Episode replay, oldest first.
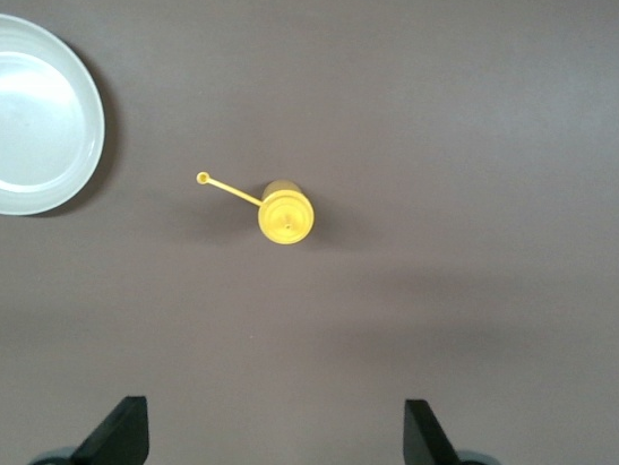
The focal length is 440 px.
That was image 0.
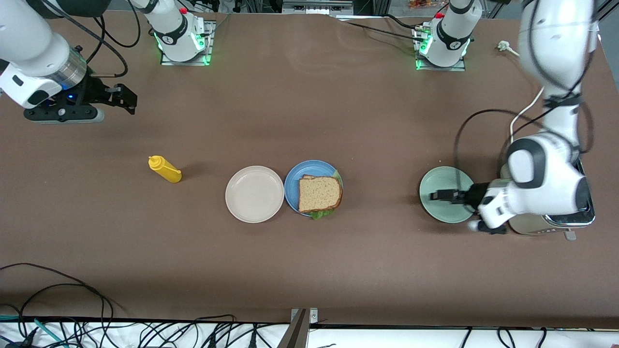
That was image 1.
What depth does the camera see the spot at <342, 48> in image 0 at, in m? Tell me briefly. Somewhere near 0.490m.
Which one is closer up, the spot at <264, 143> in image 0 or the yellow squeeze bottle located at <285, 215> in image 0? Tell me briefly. It looks like the yellow squeeze bottle located at <285, 215> in image 0 is nearer.
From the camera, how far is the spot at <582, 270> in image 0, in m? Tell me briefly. About 0.558m from the camera.
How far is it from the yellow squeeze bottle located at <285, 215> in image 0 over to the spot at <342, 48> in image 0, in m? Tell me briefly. Just about 0.232m.
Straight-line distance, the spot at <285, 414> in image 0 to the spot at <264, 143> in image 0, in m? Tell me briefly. About 0.345m.
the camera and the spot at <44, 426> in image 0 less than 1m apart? yes
